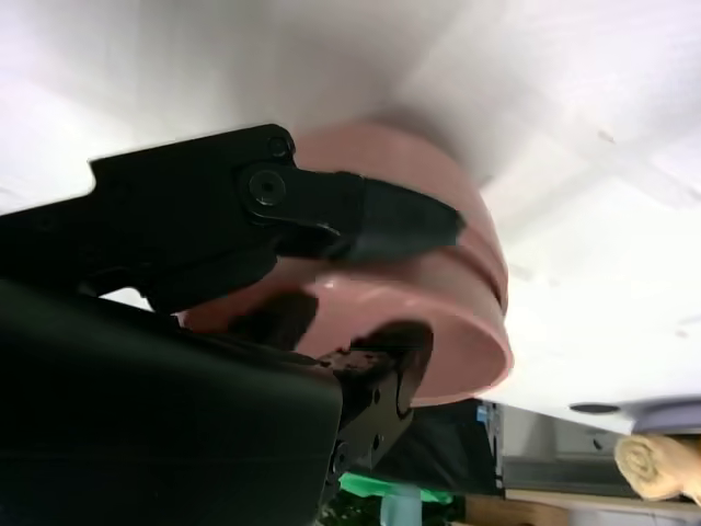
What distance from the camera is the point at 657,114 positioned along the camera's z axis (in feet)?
0.533

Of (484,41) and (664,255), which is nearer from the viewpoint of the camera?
(484,41)

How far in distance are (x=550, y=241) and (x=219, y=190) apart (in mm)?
218

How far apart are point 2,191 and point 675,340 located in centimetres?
47.6

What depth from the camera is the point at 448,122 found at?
18.0cm

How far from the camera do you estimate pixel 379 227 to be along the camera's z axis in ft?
0.324

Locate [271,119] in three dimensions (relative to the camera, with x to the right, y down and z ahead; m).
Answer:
(-0.036, -0.064, 0.189)

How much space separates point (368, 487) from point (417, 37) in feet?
2.959

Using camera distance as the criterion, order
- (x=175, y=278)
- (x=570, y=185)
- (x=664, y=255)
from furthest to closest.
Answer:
(x=664, y=255)
(x=570, y=185)
(x=175, y=278)

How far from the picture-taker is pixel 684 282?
257mm

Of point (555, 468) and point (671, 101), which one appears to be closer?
point (671, 101)

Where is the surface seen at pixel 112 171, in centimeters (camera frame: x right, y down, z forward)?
(-4.1, -1.6, 7.3)

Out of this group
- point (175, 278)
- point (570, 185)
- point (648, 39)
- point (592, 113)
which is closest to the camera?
point (175, 278)

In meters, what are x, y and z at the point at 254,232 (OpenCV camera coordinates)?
(-0.019, -0.006, 0.085)

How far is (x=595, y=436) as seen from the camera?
5.167ft

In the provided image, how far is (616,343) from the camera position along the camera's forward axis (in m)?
0.353

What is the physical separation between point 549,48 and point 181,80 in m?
0.139

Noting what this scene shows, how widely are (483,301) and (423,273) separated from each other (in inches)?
1.04

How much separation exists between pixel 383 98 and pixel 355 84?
1.3cm

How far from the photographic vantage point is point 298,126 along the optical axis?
0.625 ft

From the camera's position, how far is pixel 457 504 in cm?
201.2

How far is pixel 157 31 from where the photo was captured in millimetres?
155

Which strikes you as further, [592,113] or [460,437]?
[460,437]
